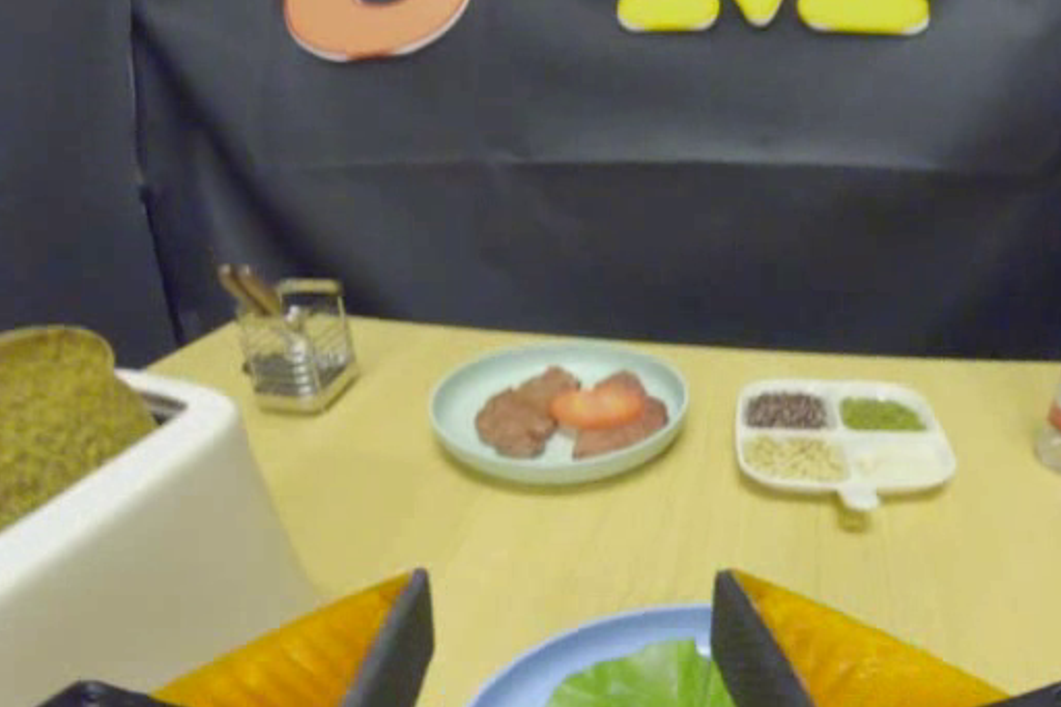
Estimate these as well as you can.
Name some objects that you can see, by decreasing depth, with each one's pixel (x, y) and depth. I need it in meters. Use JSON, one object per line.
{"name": "small white dish", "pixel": [456, 401], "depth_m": 0.544}
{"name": "metal utensil holder", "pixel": [299, 359], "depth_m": 0.524}
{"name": "cooked meat piece", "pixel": [517, 421], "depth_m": 0.506}
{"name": "white divided tray", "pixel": [858, 469], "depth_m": 0.413}

